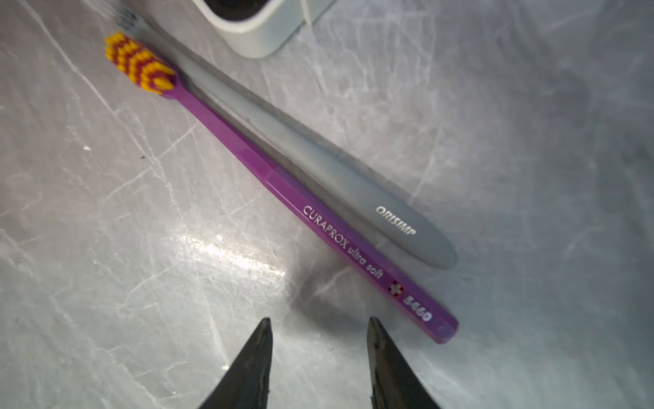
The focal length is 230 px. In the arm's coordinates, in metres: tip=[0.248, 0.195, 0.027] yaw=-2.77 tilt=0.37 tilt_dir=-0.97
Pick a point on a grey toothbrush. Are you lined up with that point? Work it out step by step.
Grey toothbrush: pixel (319, 155)
Going straight down, the gripper lands at: (324, 307)
Gap right in the image ≈ -0.004 m
Gap up in the image ≈ 0.068 m
Image right, in the arm's axes = (cos(yaw), sin(yaw)) = (cos(-2.77), sin(-2.77)) = (-0.932, -0.363)
Image up, in the arm's axes = (-sin(yaw), cos(yaw)) = (0.363, -0.932)
Move = gap right × image right + gap up × image up = -0.004 × (-0.932, -0.363) + 0.068 × (0.363, -0.932) = (0.028, -0.062) m
New position = tip + move = (0.248, 0.195) + (0.028, -0.062) = (0.276, 0.133) m
Length of the move = √(0.028² + (-0.062)²) = 0.068 m
Lined up (within 0.02 m)? 0.068 ≥ 0.02, so no
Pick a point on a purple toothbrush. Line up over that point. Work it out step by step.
Purple toothbrush: pixel (269, 172)
Going straight down, the gripper lands at: (324, 307)
Gap right in the image ≈ -0.025 m
Gap up in the image ≈ 0.060 m
Image right, in the arm's axes = (cos(yaw), sin(yaw)) = (cos(-2.77), sin(-2.77)) = (-0.932, -0.363)
Image up, in the arm's axes = (-sin(yaw), cos(yaw)) = (0.363, -0.932)
Move = gap right × image right + gap up × image up = -0.025 × (-0.932, -0.363) + 0.060 × (0.363, -0.932) = (0.045, -0.047) m
New position = tip + move = (0.248, 0.195) + (0.045, -0.047) = (0.293, 0.148) m
Length of the move = √(0.045² + (-0.047)²) = 0.065 m
Lined up to begin with (within 0.02 m)? 0.065 ≥ 0.02, so no
